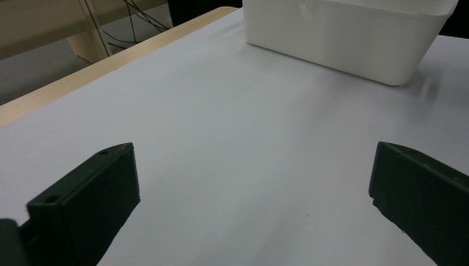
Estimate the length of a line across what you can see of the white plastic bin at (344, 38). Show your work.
Real size ≈ 25.8 cm
Edges: (248, 42), (431, 42)
Size in the image = 431 - 248 = 183 px
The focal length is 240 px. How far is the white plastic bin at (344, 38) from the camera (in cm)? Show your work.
Distance from the camera = focal length · real size / size in the image = 240 · 25.8 / 183 = 33.8 cm
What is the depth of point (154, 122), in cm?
29.3
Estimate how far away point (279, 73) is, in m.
0.365
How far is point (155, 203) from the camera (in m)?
0.214
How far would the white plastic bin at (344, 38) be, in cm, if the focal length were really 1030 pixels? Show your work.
Distance from the camera = focal length · real size / size in the image = 1030 · 25.8 / 183 = 145.2 cm
